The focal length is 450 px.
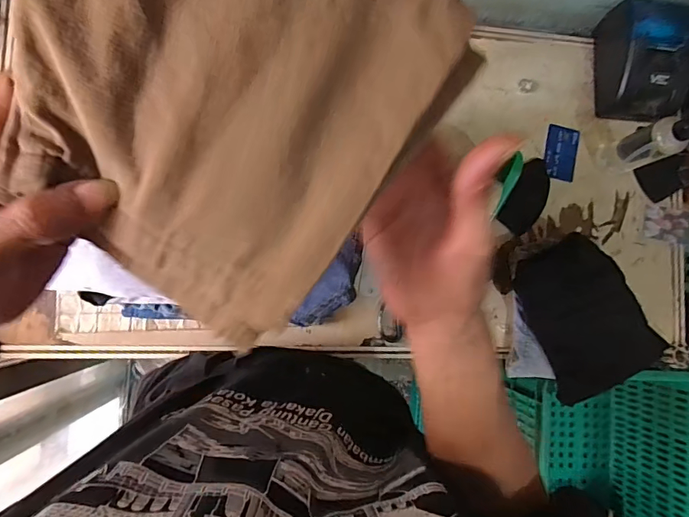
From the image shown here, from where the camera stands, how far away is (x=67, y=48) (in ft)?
0.590

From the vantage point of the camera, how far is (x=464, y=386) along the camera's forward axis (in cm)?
29.0

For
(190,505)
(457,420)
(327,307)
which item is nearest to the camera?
(190,505)

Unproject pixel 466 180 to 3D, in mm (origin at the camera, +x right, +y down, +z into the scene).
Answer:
(59, -37, 213)

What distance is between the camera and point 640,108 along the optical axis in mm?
683

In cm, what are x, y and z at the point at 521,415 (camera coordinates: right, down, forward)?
(29.7, 26.3, 73.2)

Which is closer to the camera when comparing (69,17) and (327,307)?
(69,17)

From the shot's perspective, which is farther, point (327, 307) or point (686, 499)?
point (686, 499)

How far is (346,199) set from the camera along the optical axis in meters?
0.201

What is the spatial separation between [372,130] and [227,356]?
36.1 centimetres

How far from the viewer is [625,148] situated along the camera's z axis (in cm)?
64.3

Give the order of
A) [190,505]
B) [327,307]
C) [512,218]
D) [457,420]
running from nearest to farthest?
[190,505] < [457,420] < [327,307] < [512,218]

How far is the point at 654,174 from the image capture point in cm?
68.7

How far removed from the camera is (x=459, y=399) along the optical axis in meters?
0.297

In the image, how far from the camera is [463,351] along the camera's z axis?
0.908 ft

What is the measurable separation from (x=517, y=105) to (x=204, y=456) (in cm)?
64.8

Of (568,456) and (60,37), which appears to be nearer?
(60,37)

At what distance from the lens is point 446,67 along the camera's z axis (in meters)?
0.194

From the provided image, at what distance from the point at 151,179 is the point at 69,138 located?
0.041 m

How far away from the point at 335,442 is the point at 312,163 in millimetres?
241

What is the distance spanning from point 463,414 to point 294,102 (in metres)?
0.228

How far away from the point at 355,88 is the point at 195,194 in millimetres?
84

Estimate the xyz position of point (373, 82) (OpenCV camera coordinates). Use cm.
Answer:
(1.3, -7.7, 19.7)
